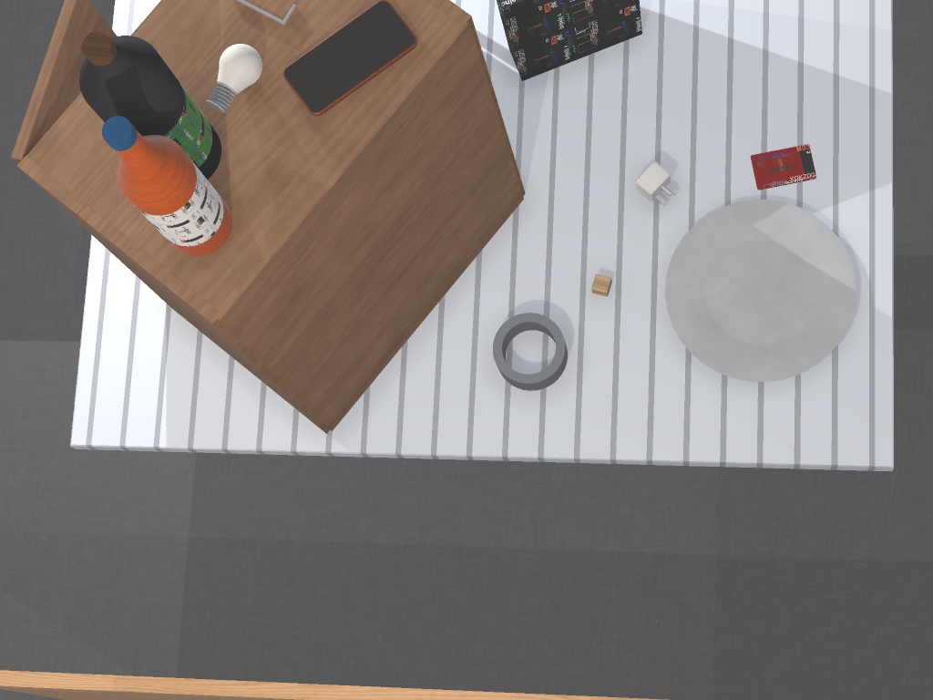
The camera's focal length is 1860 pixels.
Q: Estimate how far from the lens the charger at (654, 183) is. (Unit: meters) Number only.
A: 2.65
Q: Which sits in front relative to the camera, the bottle at (169, 189) or the block at (601, 285)?
A: bottle
Q: please estimate depth for the phone at (350, 57)
(Unit: meters) Number only.
A: 2.10
Q: Does point (695, 238) lie farther from the camera than point (220, 56)?
A: Yes.
Q: Compute the depth of point (106, 170) in camera coordinates. (Unit: meters) Number only.
A: 2.12
Q: What distance separates the bottle at (169, 189) from the block at (601, 285) (meters)? Number only.
A: 0.91
Q: How far from the camera would you say point (502, 156) is (meters)? Number only.
A: 2.50
